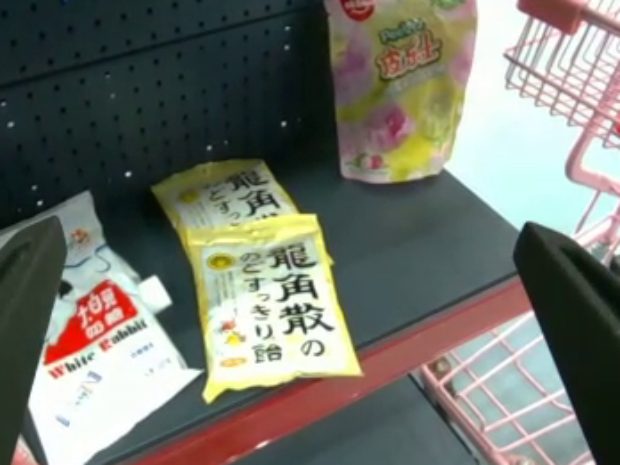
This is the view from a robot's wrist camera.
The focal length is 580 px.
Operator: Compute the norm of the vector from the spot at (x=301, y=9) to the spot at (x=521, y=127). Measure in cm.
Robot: About 133 centimetres.
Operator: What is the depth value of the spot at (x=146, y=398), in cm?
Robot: About 46 centimetres.
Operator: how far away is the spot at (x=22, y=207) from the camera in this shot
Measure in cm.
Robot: About 57 centimetres.
